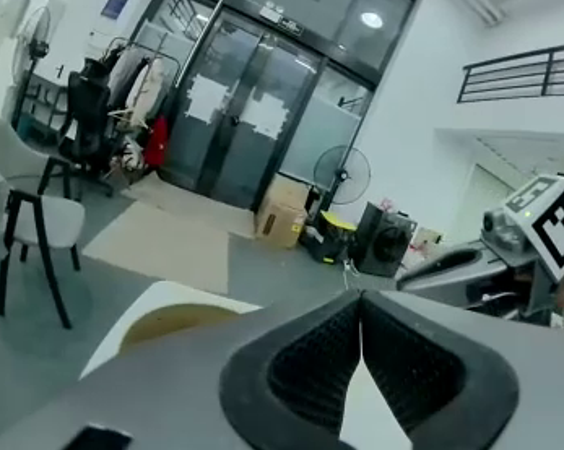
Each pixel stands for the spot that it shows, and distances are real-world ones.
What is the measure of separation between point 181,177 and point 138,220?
131.6cm

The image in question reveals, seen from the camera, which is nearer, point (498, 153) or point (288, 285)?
point (288, 285)

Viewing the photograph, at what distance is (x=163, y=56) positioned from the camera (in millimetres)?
2572

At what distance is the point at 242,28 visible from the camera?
2.746m

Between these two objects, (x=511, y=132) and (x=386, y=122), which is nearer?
(x=511, y=132)

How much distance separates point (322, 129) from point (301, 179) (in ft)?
2.648

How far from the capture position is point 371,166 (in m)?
3.324

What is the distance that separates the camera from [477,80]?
2.560 m

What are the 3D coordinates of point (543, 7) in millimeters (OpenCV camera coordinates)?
(3608, -3096, 1282)

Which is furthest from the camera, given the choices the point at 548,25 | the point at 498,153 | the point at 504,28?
the point at 498,153

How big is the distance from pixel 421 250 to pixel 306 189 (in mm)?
2284

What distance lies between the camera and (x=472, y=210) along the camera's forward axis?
12.796 ft

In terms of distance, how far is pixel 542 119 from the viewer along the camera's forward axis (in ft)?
4.826

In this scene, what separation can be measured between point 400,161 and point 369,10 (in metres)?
2.519

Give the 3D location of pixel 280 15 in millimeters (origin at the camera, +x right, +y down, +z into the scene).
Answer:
(-204, -2789, 2644)

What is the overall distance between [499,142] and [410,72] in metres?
1.971

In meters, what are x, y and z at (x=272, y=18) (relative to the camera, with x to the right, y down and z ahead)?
(-0.308, -2.725, 2.661)

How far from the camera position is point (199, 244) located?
232.0 cm

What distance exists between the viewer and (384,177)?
11.129 feet

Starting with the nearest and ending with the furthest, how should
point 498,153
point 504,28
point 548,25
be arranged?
point 548,25 → point 504,28 → point 498,153

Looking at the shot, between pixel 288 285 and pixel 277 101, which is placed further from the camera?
pixel 277 101

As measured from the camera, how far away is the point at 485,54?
8.016 feet

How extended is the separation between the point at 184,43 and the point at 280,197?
2.434m
